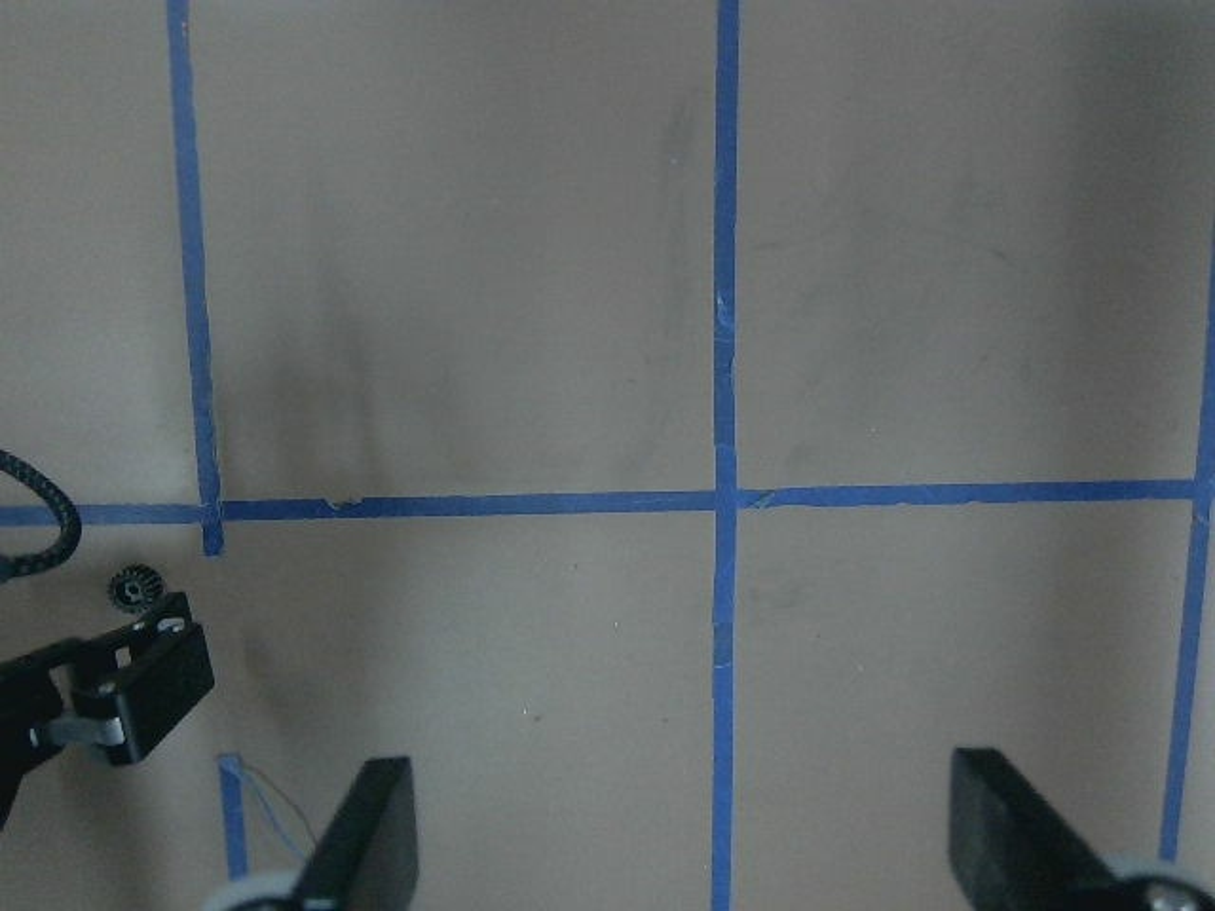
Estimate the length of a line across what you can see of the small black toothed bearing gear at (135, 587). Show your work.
Actual size ≈ 2.6 cm
Edge pixels: (117, 606), (153, 570)
Size in pixels = √((153 - 117)² + (606 - 570)²) = 51 px
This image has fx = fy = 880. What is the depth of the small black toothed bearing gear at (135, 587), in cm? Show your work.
Depth = focal length · actual size / size in pixels = 880 · 2.6 / 51 = 44.9 cm
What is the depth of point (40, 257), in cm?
39.9
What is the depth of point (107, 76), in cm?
38.9
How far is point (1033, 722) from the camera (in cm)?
45.1
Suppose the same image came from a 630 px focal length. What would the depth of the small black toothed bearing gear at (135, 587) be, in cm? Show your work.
Depth = focal length · actual size / size in pixels = 630 · 2.6 / 51 = 32.1 cm
